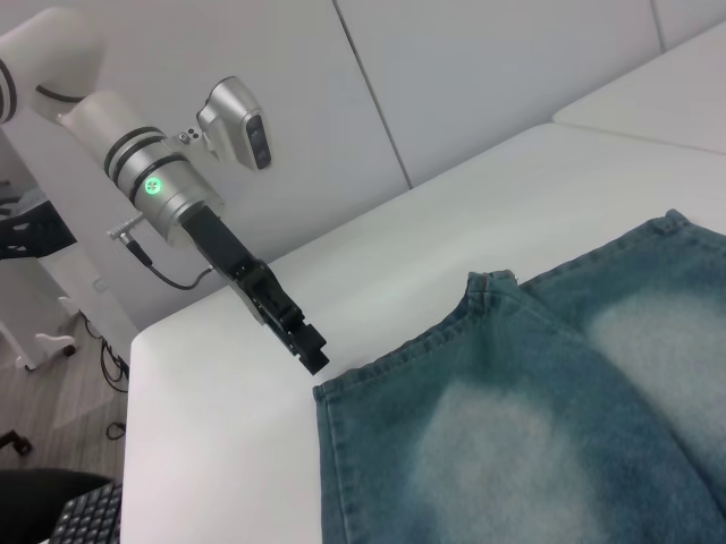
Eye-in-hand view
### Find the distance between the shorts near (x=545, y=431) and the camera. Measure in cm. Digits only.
40.7

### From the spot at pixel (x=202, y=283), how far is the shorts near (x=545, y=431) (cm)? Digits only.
57.4

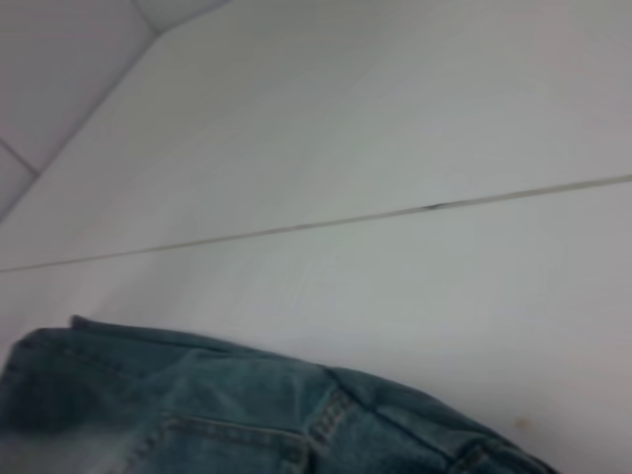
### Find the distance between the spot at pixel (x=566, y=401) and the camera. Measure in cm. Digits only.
25.8

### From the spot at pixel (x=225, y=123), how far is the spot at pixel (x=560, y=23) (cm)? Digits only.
37.3

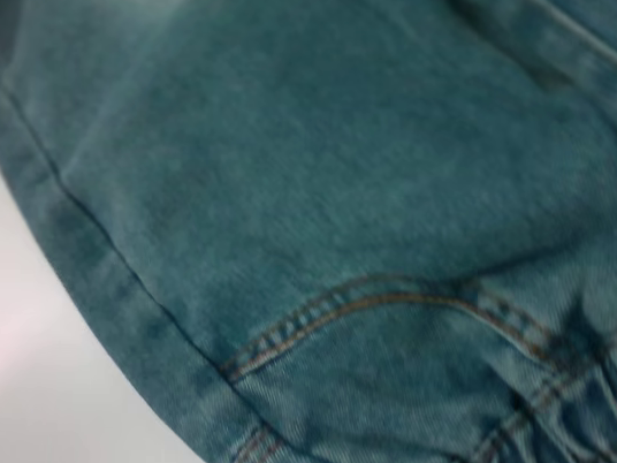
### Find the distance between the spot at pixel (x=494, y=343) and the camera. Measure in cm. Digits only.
21.7

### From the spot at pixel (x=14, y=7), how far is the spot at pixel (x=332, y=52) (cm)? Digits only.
16.1

